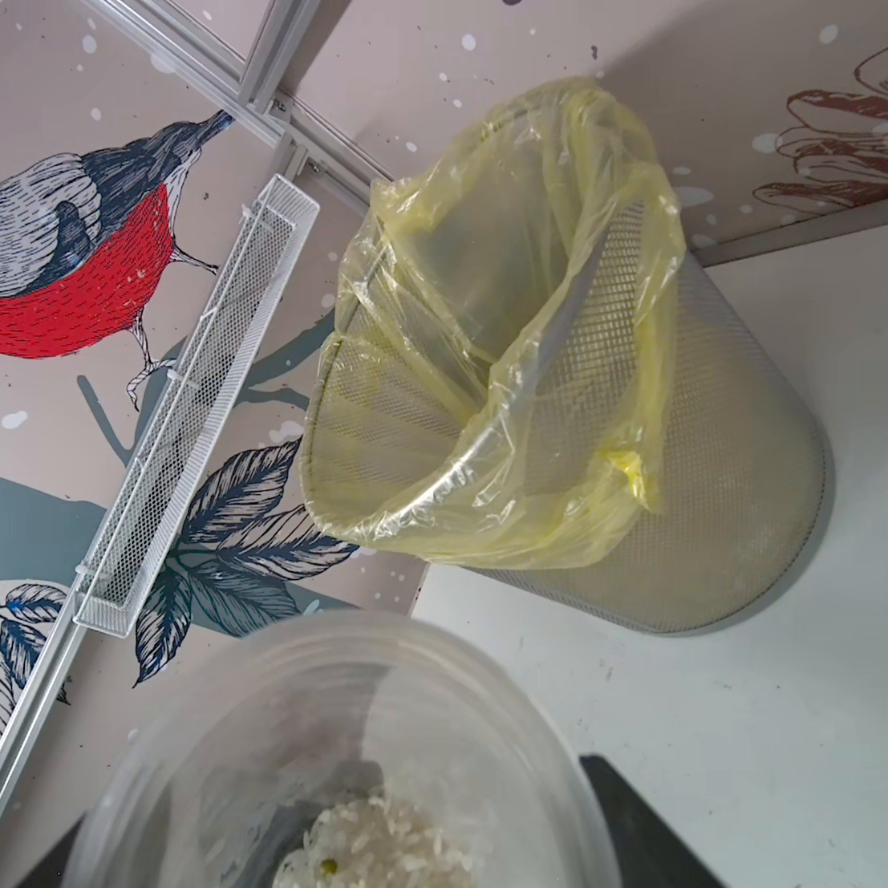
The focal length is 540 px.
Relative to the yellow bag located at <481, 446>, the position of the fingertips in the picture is lower.
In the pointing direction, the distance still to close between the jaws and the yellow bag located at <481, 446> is 6 in.
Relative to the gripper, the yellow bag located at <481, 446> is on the right.
